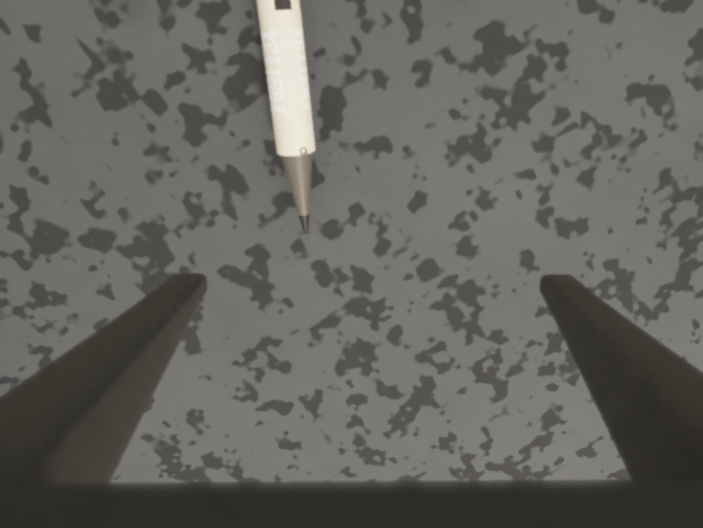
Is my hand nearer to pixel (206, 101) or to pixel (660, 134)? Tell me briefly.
Pixel (206, 101) is closer.
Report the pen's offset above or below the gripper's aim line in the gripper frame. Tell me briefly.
The pen is 1.6 inches up.
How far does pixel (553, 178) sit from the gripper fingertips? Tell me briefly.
The gap is 2.7 inches.
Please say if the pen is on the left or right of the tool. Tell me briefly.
Confirmed: left.
